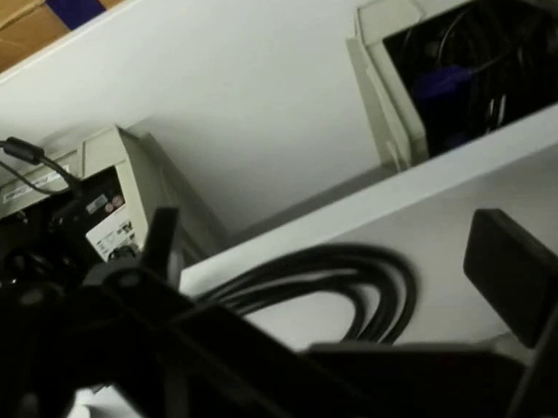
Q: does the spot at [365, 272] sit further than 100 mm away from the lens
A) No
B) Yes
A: B)
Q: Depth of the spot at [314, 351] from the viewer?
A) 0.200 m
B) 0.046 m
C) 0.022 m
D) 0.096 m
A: D)
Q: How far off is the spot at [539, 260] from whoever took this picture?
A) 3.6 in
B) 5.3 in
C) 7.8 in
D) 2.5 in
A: B)
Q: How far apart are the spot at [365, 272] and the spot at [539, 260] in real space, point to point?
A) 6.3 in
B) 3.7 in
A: A)
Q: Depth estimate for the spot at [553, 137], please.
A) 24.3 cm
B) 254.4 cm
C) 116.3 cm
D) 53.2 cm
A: A)
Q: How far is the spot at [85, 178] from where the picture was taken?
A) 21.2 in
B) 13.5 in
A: A)
